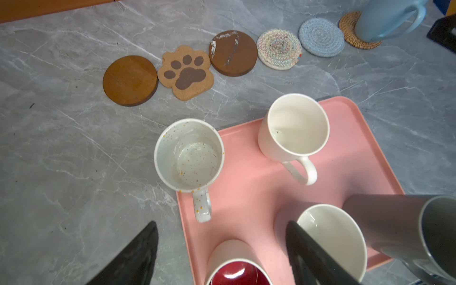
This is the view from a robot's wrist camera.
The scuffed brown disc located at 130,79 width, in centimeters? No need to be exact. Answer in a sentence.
The scuffed brown disc located at 130,79 measures 11 centimeters across.
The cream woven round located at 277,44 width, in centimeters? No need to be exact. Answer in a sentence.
The cream woven round located at 277,44 measures 10 centimeters across.
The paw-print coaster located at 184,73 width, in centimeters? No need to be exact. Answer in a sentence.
The paw-print coaster located at 184,73 measures 11 centimeters across.
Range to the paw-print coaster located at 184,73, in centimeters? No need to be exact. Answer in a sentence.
The z-distance from the camera to the paw-print coaster located at 184,73 is 34 centimeters.
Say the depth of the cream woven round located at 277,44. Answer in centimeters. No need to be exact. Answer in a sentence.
Measured from the camera, the cream woven round located at 277,44 is 37 centimeters away.
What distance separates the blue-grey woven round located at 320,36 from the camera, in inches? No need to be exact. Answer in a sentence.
The camera is separated from the blue-grey woven round located at 320,36 by 15 inches.
